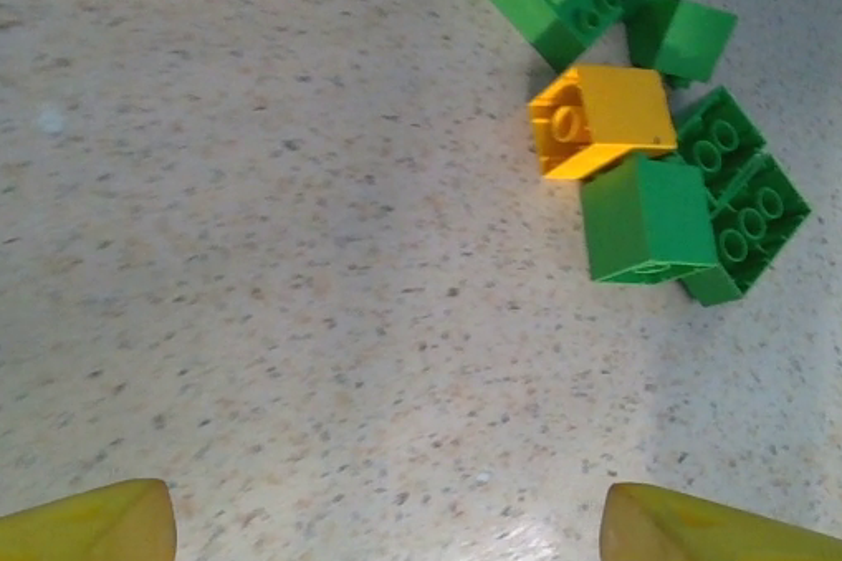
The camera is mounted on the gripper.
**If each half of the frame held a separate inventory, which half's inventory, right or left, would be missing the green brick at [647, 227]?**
left

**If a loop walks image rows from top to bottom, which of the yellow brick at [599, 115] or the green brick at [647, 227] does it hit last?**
the green brick

